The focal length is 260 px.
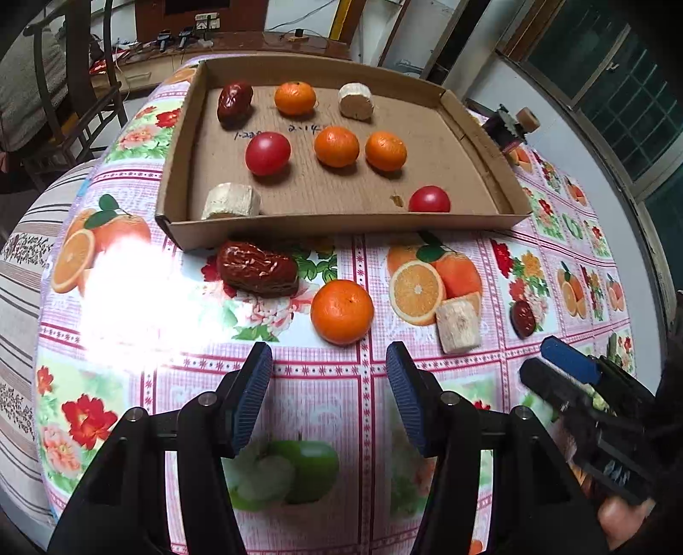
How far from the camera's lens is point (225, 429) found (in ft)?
0.21

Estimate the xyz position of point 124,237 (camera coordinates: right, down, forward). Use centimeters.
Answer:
(-13.1, -2.7, 13.1)

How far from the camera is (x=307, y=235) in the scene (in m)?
0.16

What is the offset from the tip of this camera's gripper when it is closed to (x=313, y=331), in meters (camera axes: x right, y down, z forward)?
(-0.008, -0.006, 0.016)

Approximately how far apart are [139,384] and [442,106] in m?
0.42

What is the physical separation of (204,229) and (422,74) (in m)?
2.11

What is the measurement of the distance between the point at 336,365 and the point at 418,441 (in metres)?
0.08

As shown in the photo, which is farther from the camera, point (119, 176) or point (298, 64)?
point (298, 64)

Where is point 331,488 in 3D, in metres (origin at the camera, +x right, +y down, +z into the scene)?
(0.002, 0.117, 0.113)

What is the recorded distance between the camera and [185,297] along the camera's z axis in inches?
5.28

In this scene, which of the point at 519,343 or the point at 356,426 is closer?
the point at 356,426

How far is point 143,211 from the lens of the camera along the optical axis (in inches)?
5.54

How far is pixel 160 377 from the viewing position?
0.372 ft

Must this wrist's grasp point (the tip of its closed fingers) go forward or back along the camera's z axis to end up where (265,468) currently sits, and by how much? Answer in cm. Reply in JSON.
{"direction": "back", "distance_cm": 1.9}

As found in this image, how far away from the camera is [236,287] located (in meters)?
0.14

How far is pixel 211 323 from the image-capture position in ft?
0.44

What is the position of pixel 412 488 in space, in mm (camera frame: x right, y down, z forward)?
(53, 131, 120)

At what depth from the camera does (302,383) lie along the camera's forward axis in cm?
13.4

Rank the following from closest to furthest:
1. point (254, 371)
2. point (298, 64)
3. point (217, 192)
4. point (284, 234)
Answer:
point (254, 371) < point (217, 192) < point (284, 234) < point (298, 64)

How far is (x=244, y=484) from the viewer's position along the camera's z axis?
0.341 ft

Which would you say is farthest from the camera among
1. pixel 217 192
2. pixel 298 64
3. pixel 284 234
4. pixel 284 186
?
pixel 298 64

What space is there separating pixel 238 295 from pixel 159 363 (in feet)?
0.20

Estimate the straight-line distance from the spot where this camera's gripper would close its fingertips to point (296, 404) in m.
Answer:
0.04

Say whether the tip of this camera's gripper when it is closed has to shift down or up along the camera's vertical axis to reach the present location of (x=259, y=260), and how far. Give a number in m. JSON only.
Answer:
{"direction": "up", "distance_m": 0.044}

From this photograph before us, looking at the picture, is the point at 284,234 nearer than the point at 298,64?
Yes

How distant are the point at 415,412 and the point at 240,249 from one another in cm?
10.8

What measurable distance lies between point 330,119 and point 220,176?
119 mm
